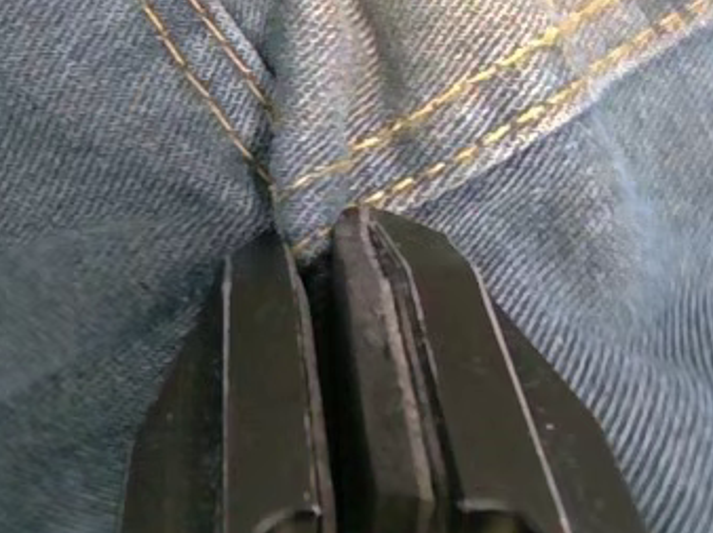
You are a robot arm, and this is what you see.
Is the spot at pixel <186, 188> at a shallower depth than the spot at pixel <209, 333>?
No.
Compute the norm of the vector from the spot at pixel <359, 5> to the spot at pixel <395, 7>. Answer in centimeters.
0.4
From this vantage point, how far off is the spot at pixel <395, 7>? Answer in centimeters.
9.8
Between the spot at pixel <387, 114> and the spot at pixel <311, 247>, what's the distance? Answer in centimeters.
2.0
If I drew a straight line from the spot at pixel <186, 188> to the spot at pixel <209, 333>, how long would it be? Answer in centimeters.
2.6
